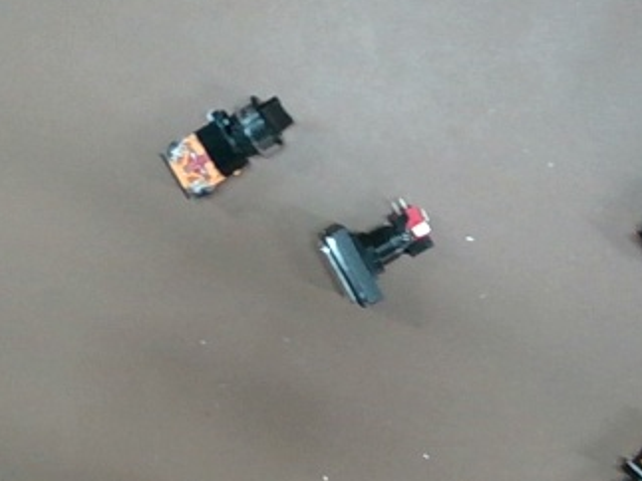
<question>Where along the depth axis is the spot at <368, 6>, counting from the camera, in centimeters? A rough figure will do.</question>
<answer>About 47 cm from the camera.</answer>
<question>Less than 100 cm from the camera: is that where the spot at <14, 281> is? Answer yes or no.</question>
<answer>Yes.</answer>
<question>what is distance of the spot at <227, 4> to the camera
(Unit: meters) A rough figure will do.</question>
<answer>It's roughly 0.47 m from the lens.</answer>
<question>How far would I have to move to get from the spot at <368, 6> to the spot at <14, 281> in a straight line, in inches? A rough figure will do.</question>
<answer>That's roughly 11 in.</answer>
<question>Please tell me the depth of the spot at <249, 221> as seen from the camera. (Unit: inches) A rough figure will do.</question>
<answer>Looks like 19 in.</answer>
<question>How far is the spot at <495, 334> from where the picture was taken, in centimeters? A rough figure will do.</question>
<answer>It's 50 cm away.</answer>
